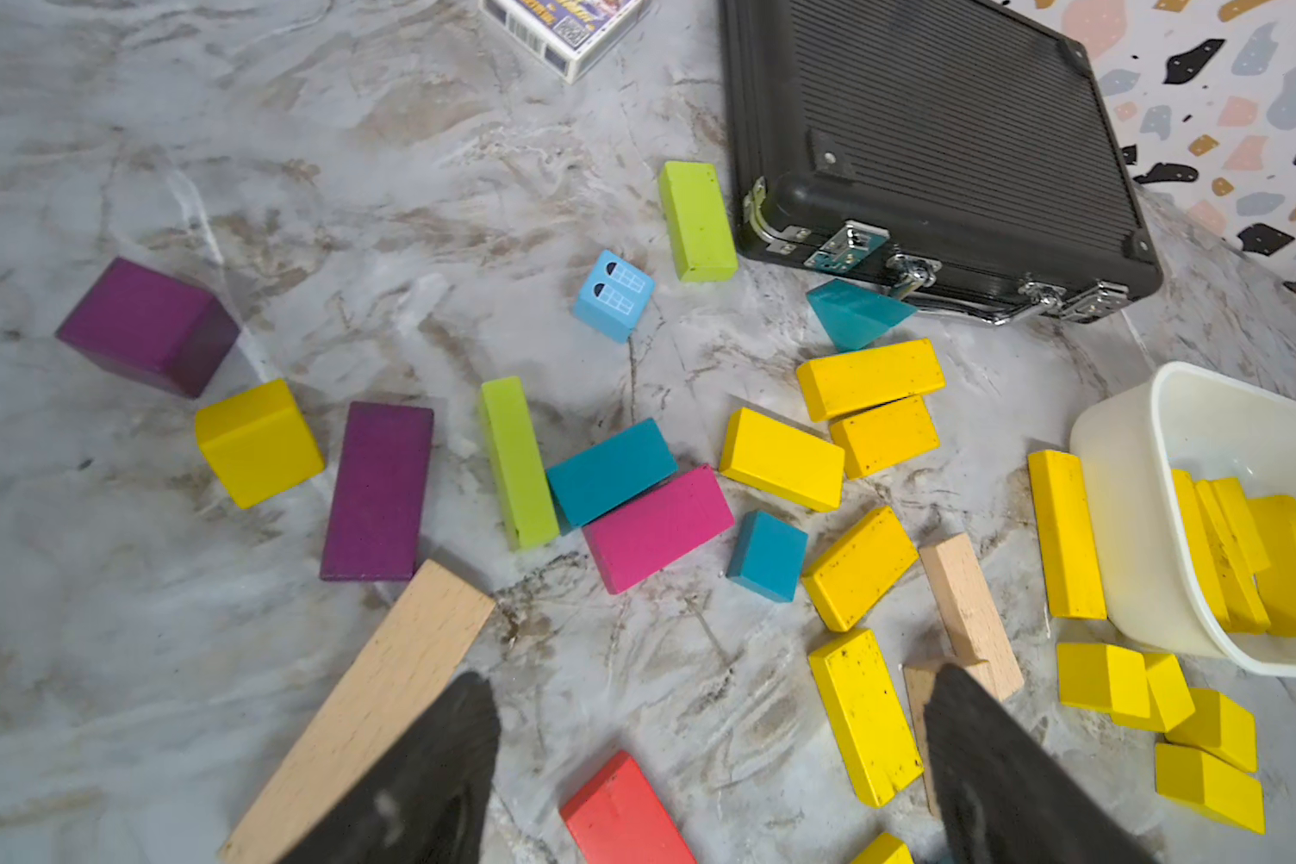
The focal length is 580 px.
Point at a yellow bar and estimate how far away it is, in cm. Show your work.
Position in the image: (868, 716)
Endpoints: (833, 731), (901, 706)
Size in the image = sqrt((901 - 833)^2 + (731 - 706)^2) = 72 px
Real size ≈ 3.3 cm
Depth = focal length * real size / size in the image = 580 * 3.3 / 72 = 26.6 cm
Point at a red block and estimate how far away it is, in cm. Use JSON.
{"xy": [620, 815], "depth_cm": 20.5}
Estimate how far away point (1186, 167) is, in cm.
56.8
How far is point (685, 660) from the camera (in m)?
0.25
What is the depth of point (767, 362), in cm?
31.1
